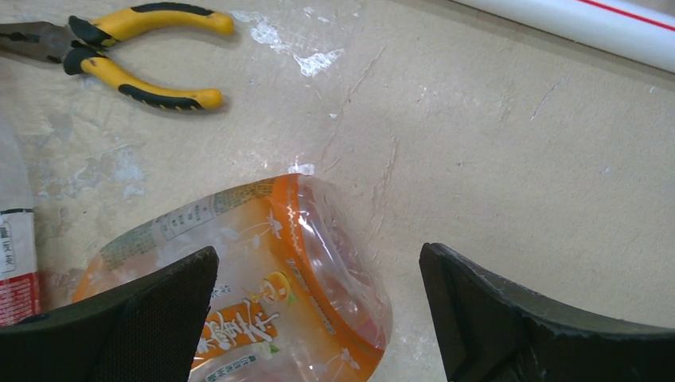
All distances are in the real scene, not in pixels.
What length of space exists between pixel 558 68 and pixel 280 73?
0.569 ft

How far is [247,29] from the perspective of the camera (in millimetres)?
212

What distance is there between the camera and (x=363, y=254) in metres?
0.21

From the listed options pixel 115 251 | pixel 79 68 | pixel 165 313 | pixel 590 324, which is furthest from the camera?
pixel 79 68

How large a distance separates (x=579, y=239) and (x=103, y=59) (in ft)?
1.02

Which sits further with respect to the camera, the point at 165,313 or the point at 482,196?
the point at 482,196

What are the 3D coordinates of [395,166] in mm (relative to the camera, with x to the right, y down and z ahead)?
(33, -16, 213)

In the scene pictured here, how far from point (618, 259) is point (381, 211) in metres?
0.15

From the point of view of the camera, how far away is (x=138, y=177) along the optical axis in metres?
0.21

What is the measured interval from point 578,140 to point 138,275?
264 mm

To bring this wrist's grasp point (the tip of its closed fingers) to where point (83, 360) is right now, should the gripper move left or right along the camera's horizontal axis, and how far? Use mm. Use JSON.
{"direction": "left", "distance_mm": 44}

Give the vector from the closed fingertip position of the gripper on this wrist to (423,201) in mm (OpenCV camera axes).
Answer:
(58, -19, 65)

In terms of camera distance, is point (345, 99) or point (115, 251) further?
point (345, 99)

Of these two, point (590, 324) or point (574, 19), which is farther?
point (574, 19)

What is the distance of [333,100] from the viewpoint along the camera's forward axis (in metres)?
0.21

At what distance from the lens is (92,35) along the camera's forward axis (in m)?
0.20

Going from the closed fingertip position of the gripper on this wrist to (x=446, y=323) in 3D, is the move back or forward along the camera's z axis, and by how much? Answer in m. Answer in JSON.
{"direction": "back", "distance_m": 0.029}

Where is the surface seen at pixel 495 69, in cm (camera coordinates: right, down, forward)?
(9.6, -7.7, 21.2)

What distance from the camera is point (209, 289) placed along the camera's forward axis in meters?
0.14

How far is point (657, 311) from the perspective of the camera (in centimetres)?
21.4

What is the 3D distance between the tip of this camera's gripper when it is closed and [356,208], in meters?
0.07

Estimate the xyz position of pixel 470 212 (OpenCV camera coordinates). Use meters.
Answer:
(0.080, 0.013, 0.214)

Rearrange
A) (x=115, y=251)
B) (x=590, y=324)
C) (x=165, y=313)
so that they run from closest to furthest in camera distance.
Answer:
1. (x=590, y=324)
2. (x=165, y=313)
3. (x=115, y=251)

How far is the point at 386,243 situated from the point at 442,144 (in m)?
0.07

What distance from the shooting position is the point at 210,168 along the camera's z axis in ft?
0.70

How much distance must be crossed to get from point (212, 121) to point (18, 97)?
12.3cm

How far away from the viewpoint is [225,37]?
0.697 feet
